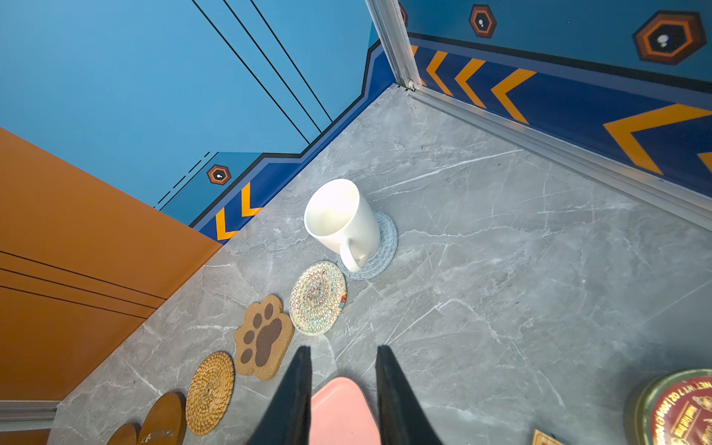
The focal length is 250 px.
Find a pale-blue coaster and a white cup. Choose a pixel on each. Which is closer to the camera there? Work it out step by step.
Pale-blue coaster: pixel (382, 258), depth ≈ 36.3 cm
White cup: pixel (352, 237), depth ≈ 30.4 cm
Comparison: 30.4 < 36.3
Answer: white cup
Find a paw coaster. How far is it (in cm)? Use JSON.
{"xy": [263, 336], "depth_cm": 40.4}
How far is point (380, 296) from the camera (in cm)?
34.5
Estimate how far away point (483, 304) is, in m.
0.280
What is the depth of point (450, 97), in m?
0.528
